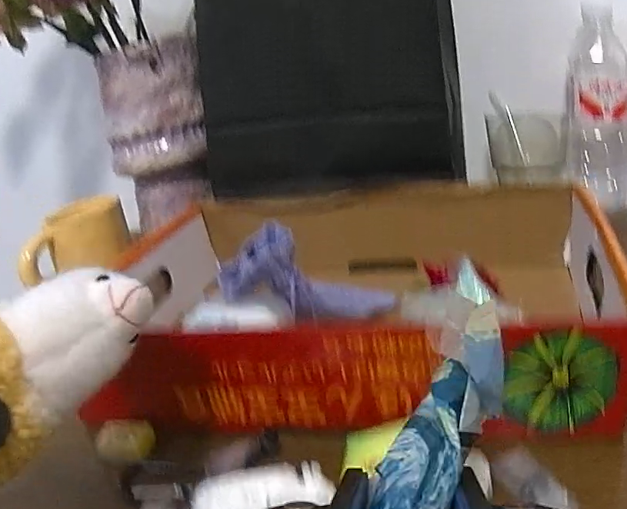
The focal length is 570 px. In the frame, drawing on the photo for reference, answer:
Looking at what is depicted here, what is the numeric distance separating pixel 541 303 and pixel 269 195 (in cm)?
31.0

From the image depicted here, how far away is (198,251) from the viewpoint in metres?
0.505

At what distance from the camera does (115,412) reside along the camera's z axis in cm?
32.8

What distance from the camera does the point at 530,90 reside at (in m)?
0.574

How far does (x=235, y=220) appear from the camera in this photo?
51.2 centimetres

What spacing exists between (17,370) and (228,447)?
13.8cm

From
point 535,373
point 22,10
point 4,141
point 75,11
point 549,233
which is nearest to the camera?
point 535,373

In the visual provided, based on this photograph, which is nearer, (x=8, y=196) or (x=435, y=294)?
(x=435, y=294)

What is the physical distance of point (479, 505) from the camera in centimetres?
9.8

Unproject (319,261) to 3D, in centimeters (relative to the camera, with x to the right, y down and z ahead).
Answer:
(0.5, 0.6, 50.3)

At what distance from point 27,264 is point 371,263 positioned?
14.08 inches

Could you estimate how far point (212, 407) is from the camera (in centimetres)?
30.2

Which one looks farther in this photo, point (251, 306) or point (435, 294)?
point (251, 306)

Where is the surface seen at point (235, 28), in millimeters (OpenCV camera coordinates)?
(-84, -230, 549)

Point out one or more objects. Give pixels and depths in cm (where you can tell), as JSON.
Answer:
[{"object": "tissue pack", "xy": [365, 447]}, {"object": "paper bag", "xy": [323, 47], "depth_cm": 52.6}, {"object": "cardboard box", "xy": [607, 284]}, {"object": "vase", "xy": [149, 122], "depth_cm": 60.4}]

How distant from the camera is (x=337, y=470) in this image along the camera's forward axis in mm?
267

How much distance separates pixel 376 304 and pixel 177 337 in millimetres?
175

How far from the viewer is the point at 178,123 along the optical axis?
0.617 meters
